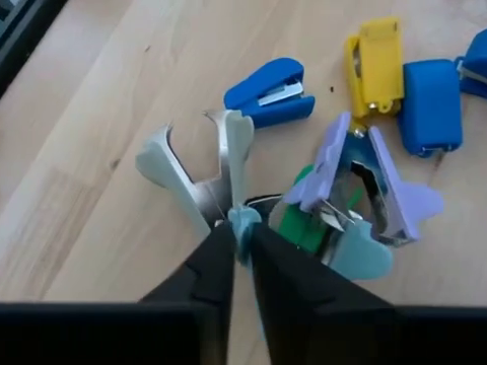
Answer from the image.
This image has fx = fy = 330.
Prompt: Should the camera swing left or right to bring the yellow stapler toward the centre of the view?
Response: right

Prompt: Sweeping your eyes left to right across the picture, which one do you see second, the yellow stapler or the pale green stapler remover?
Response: the yellow stapler

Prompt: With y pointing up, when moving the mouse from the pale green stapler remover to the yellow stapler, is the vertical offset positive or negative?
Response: positive

